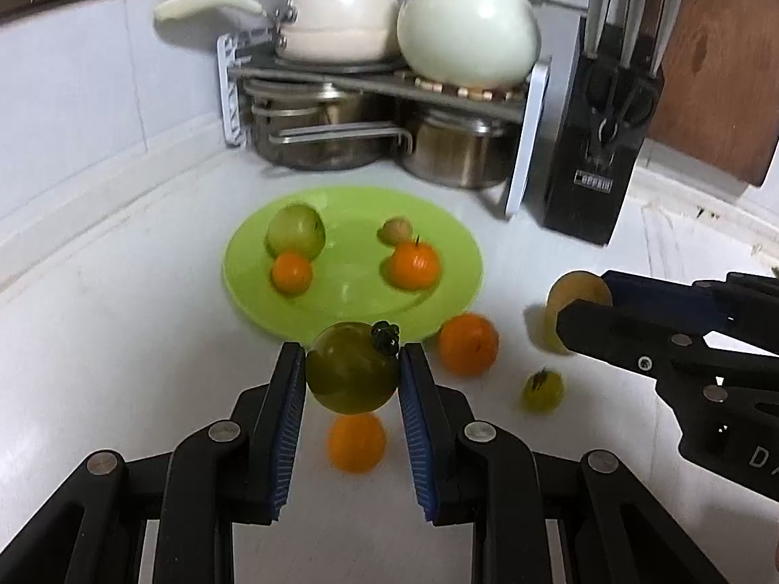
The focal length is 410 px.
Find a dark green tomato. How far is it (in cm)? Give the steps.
Location: (354, 370)
Opposite edges: (352, 321), (352, 413)
Size in pixels = 413 − 321 = 92 px
Physical size ≈ 2.7 cm
Depth = focal length × physical size ÷ size in pixels = 410 × 2.7 ÷ 92 = 12.0 cm
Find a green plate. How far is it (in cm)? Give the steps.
Location: (350, 289)
Opposite edges: (223, 270), (481, 259)
Size in pixels = √((481 − 223)² + (270 − 259)²) = 258 px
Physical size ≈ 22.1 cm
Depth = focal length × physical size ÷ size in pixels = 410 × 22.1 ÷ 258 = 35.1 cm
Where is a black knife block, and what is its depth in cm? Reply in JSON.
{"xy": [611, 104], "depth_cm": 31.1}
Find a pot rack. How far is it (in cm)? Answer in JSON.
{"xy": [246, 52], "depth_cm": 50.8}
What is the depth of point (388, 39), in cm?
44.4
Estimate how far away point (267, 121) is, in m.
0.490
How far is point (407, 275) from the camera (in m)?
0.322
